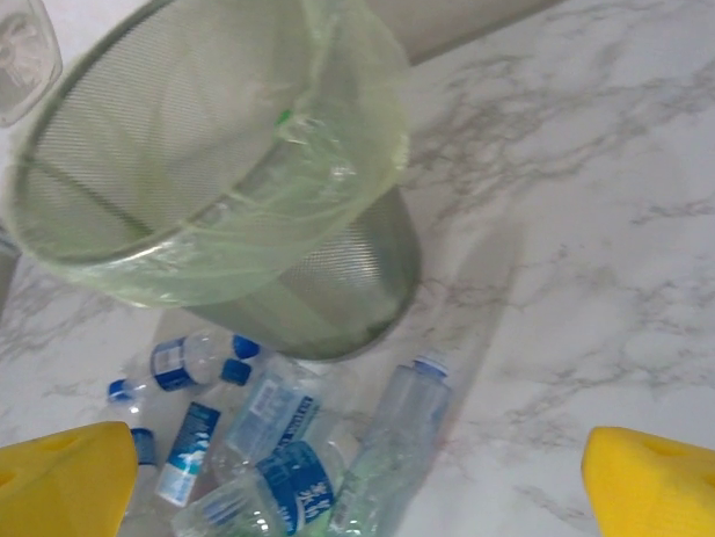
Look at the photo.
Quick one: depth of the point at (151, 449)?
19.2 inches
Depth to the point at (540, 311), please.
16.7 inches
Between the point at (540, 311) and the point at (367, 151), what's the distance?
10.2 inches
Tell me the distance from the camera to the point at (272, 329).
15.2 inches
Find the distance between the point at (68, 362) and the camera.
25.1 inches
